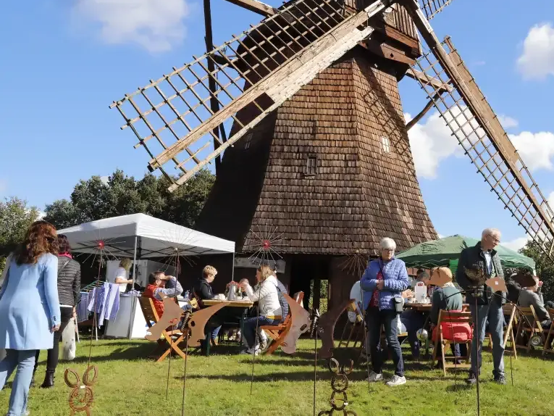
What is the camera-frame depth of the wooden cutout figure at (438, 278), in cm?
710.5
